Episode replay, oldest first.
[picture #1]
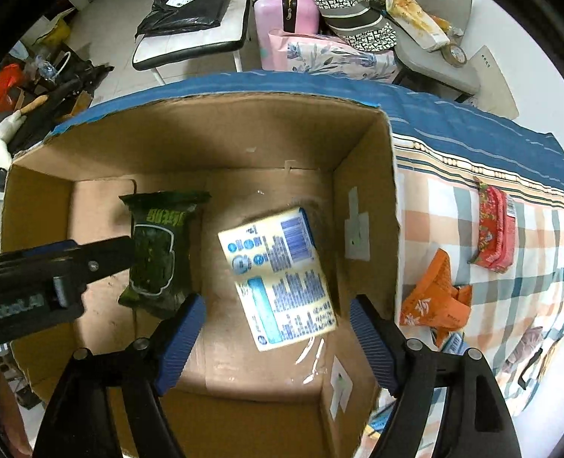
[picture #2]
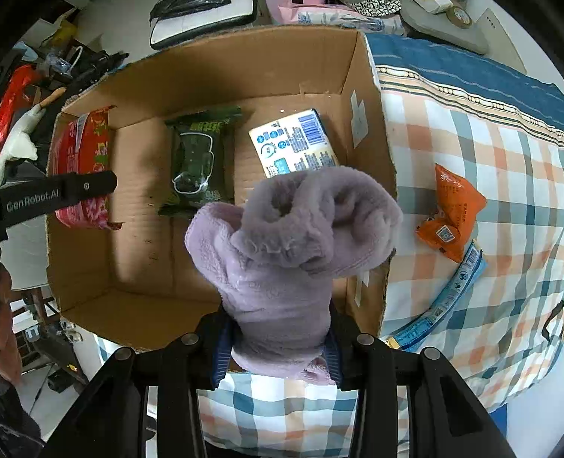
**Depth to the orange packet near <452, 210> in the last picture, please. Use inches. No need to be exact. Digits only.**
7

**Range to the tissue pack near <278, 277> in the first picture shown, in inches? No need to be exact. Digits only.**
6

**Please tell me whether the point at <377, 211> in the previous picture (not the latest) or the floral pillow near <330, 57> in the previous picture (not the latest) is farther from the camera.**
floral pillow near <330, 57> in the previous picture (not the latest)

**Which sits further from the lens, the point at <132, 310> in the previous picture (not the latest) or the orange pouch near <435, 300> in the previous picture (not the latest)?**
point at <132, 310> in the previous picture (not the latest)

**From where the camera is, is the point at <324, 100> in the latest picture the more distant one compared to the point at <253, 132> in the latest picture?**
yes

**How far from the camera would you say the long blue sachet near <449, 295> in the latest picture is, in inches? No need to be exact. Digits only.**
8

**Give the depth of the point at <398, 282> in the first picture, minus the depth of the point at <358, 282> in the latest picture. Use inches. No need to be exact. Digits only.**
-3

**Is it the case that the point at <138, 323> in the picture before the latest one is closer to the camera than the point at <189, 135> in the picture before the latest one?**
no

